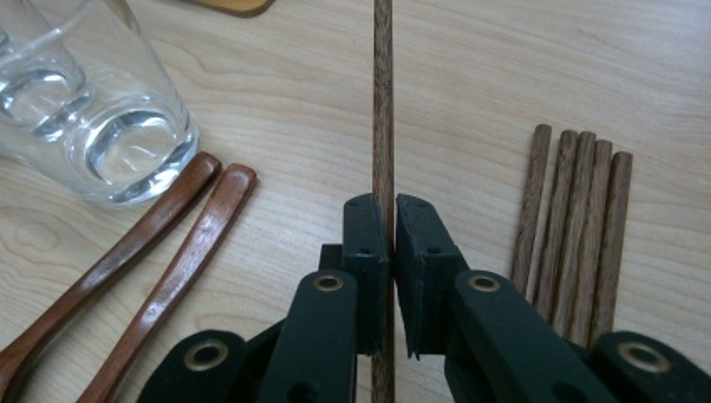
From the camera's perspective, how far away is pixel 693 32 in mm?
201

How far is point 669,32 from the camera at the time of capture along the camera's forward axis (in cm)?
20.2

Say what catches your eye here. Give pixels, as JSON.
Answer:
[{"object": "single dark wooden chopstick", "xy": [383, 101]}, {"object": "clear glass", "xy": [103, 109]}]

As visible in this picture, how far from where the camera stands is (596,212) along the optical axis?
0.489 ft

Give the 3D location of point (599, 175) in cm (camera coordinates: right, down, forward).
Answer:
(10.7, -1.1, 15.7)

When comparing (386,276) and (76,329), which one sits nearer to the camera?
(386,276)

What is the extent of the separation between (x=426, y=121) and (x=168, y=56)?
0.537 ft

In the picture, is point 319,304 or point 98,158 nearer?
point 319,304

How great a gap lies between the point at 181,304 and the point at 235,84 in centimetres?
12.3

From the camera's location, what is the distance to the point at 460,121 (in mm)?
184

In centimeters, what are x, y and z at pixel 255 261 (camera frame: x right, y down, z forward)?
(-4.2, 2.6, 15.7)

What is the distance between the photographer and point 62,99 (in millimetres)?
120

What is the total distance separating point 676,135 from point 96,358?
10.71 inches

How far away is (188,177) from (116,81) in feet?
0.17

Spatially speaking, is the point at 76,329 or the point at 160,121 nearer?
the point at 76,329

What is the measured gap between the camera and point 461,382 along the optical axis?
6.8 centimetres

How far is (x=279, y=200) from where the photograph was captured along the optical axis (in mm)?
170

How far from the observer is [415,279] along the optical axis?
77 mm
